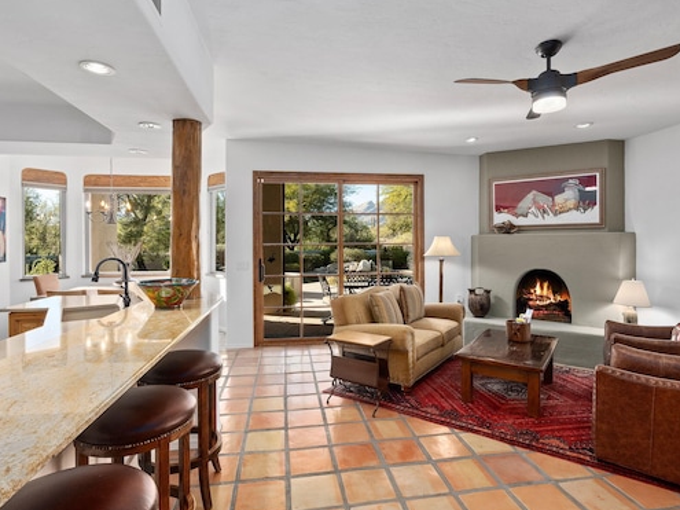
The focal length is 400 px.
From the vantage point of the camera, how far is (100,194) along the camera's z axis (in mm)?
6820

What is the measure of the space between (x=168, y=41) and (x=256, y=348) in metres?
3.93

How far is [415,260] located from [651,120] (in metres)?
3.08

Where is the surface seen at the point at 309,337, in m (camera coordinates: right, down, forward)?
(-0.41, 1.13, 5.47)

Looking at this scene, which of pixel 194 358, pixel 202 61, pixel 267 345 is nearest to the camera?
pixel 194 358

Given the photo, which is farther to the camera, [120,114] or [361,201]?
[361,201]

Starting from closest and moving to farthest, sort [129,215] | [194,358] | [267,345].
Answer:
[194,358], [267,345], [129,215]

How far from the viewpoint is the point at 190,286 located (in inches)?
99.7

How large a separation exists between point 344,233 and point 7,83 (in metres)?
3.73

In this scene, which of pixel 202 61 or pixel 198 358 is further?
pixel 202 61

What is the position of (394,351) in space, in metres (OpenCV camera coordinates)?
(0.48, 0.85, 3.53)

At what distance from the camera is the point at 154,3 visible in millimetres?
1733

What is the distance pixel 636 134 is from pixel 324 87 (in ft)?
12.8

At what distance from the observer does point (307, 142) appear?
5279 mm

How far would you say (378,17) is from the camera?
240 cm

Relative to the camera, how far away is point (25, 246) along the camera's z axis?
6.32 metres

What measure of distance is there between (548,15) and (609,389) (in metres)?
2.22

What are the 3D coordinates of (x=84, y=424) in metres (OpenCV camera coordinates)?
(-0.59, 0.39, 0.92)

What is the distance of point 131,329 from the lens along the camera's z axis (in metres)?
1.93

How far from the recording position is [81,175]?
6.84 metres

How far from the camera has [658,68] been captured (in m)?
3.09

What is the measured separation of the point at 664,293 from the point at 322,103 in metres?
4.39

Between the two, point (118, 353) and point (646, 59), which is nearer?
point (118, 353)
